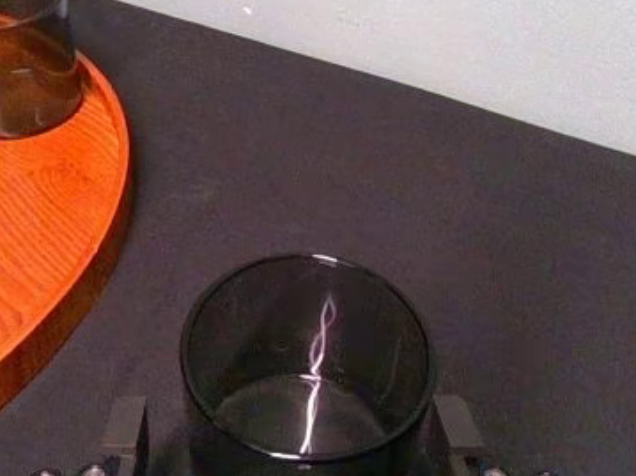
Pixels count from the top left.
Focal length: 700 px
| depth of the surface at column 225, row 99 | 364 millimetres |
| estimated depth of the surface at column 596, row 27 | 335 millimetres |
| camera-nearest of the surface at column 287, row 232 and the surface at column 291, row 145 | The surface at column 287, row 232 |
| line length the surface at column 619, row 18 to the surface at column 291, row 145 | 163 millimetres |
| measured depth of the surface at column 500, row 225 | 305 millimetres |
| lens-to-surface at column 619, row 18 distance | 328 millimetres |
